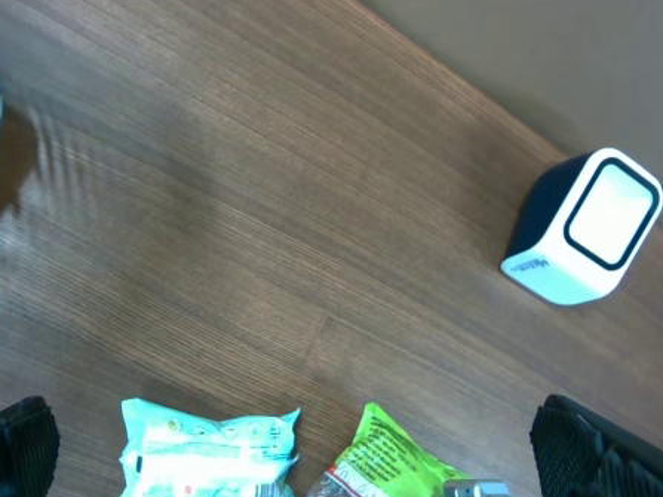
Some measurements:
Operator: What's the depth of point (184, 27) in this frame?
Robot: around 39.0 cm
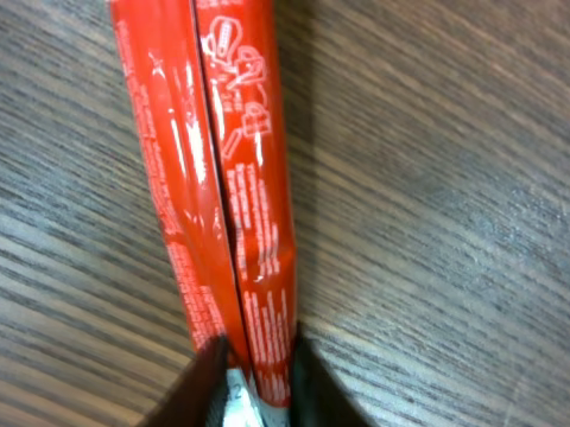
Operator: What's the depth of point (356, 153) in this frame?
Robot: around 8.1 cm
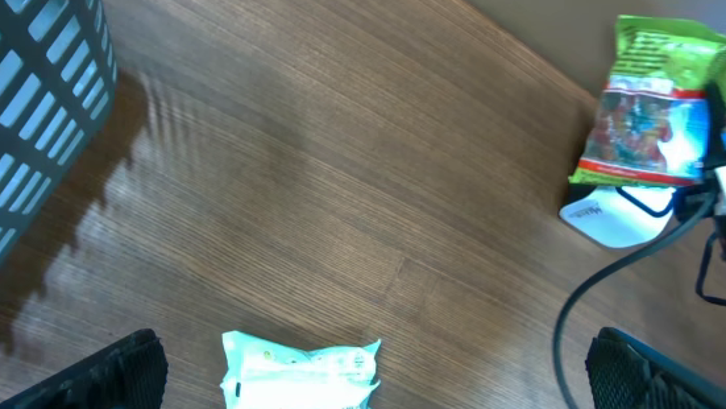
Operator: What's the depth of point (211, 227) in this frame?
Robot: around 35.0 cm
